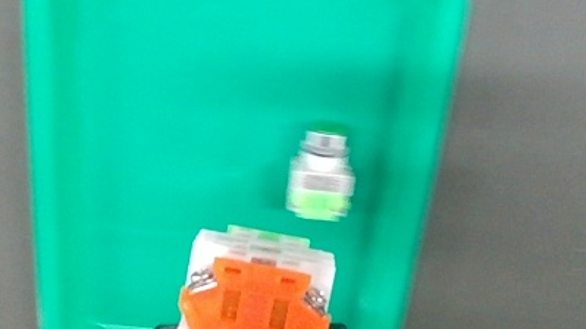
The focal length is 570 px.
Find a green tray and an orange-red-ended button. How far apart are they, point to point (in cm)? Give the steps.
Green tray: pixel (191, 41), depth ~ 37.3 cm
Orange-red-ended button: pixel (254, 303), depth ~ 14.3 cm
Gap across the image ~ 12.8 cm
Depth gap = 37.3 - 14.3 = 23.0 cm
Total distance = sqrt(gap across the image**2 + depth gap**2) = sqrt(12.8**2 + 23.0**2) = 26.3 cm
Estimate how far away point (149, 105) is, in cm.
38.7
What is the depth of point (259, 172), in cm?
40.7
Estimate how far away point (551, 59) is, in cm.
38.3
